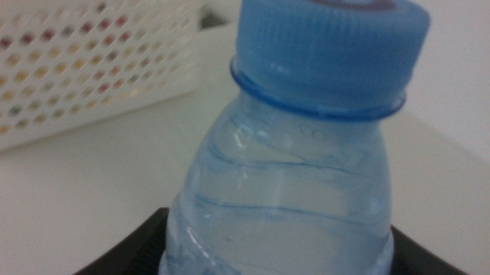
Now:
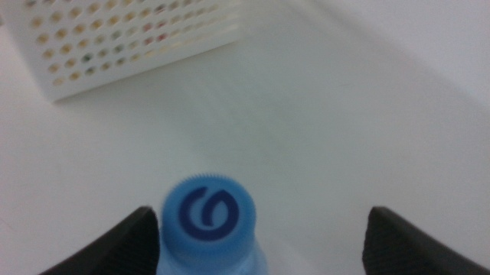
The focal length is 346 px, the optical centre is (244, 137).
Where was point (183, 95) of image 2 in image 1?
[133, 150]
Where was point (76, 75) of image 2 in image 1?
[5, 128]
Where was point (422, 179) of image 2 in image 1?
hidden
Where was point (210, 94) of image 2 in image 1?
[164, 149]
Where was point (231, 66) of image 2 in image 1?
[194, 118]
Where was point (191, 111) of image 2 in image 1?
[138, 170]
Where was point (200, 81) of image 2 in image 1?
[155, 135]
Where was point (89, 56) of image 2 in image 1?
[18, 109]
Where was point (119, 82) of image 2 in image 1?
[62, 136]
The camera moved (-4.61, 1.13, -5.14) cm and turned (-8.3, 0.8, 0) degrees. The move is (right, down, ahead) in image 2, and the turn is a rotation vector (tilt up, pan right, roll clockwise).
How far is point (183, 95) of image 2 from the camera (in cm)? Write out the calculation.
In image 1: (133, 150)
Lens distortion: small
Corrected for the turn = (133, 150) rotated by (8.3, -0.8, 0) degrees = (127, 100)
Shift in x = 127 − 183 = -56 px
Pixels from centre = 127 − 244 = -117 px
Depth = (focal length × move right − pixels from centre × move ahead) / shift = (346 × (-4.61) − (-117) × (-5.14)) / (-56) = (-1595.06 − 601.38) / (-56) = -2196.44 / (-56) = 39.2 cm
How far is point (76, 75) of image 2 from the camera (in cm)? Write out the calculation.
In image 1: (5, 128)
Lens distortion: small
Corrected for the turn = (5, 128) rotated by (8.3, -0.8, 0) degrees = (-6, 77)
Shift in x = -6 − 76 = -82 px
Pixels from centre = -6 − 244 = -250 px
Depth = (focal length × move right − pixels from centre × move ahead) / shift = (346 × (-4.61) − (-250) × (-5.14)) / (-82) = (-1595.06 − 1285) / (-82) = -2880.06 / (-82) = 35.1 cm
